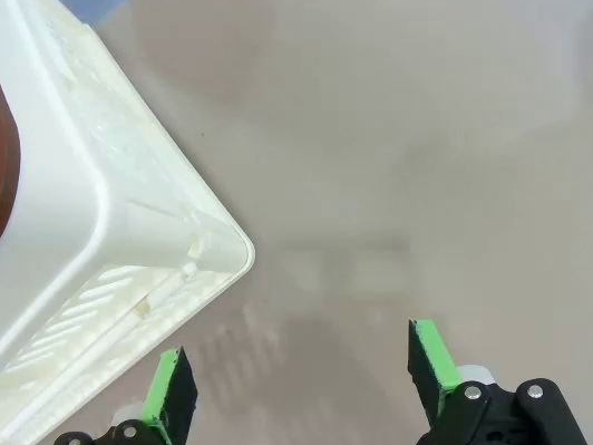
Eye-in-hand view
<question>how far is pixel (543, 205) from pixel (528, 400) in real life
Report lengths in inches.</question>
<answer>8 in</answer>
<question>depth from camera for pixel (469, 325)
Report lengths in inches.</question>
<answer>9 in</answer>
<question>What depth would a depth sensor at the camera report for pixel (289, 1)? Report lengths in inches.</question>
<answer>11 in</answer>
